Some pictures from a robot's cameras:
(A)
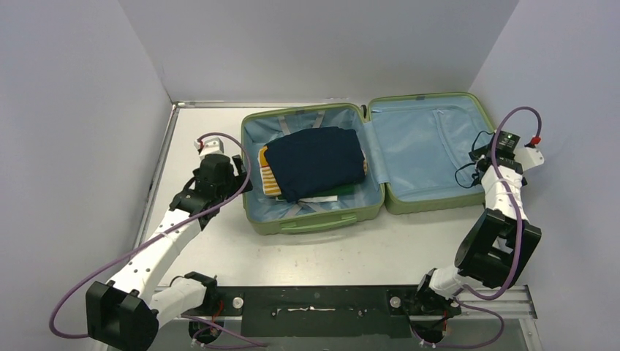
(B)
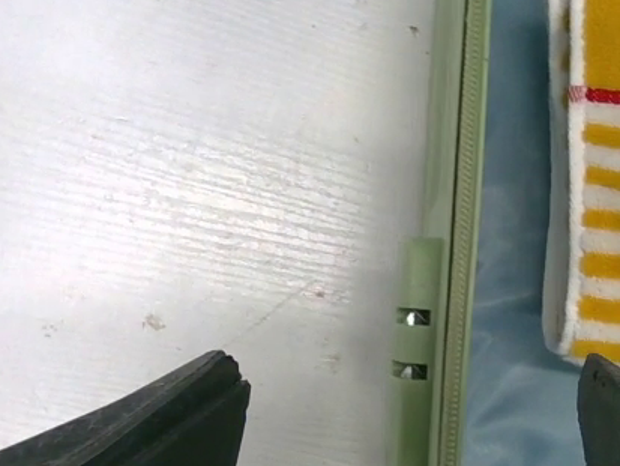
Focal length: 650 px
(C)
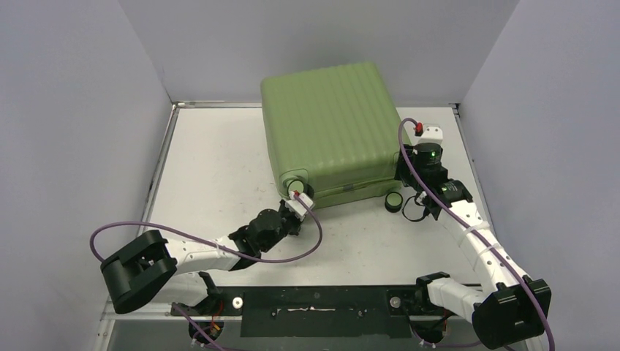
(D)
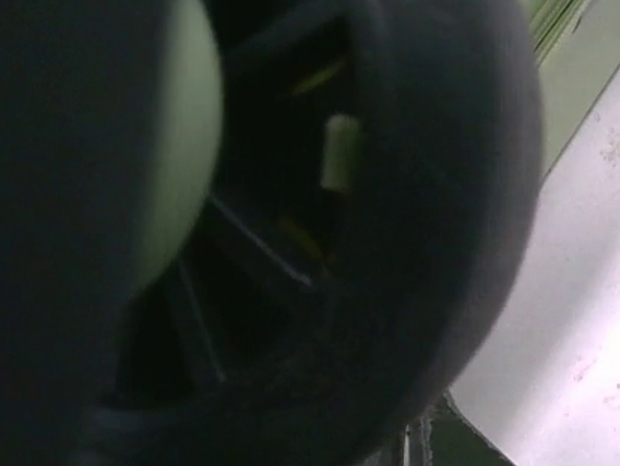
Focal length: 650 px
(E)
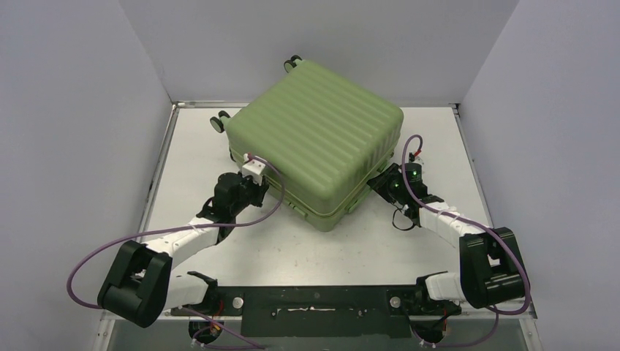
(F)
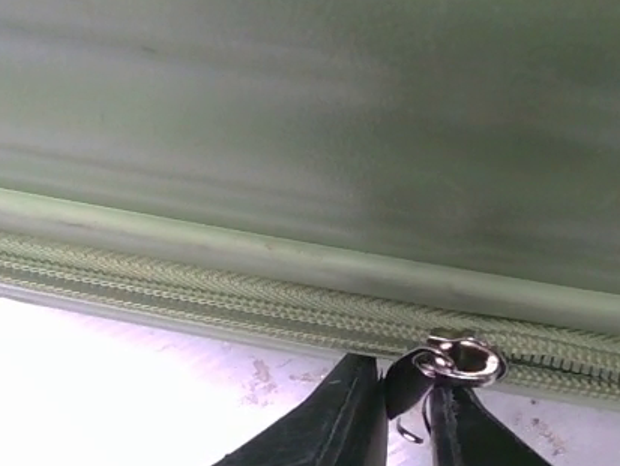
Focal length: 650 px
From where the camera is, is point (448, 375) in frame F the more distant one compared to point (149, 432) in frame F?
Nope.
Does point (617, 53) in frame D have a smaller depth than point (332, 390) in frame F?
Nope.
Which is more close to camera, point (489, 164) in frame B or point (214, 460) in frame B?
point (214, 460) in frame B
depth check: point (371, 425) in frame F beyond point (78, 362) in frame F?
Nope.
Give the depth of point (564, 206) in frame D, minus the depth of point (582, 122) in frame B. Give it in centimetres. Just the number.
5.0
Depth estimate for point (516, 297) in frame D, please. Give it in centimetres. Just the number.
25.8
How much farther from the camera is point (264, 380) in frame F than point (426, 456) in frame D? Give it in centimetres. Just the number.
16.0
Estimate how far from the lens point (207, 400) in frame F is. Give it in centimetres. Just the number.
24.4
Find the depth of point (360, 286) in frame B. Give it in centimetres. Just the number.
29.6
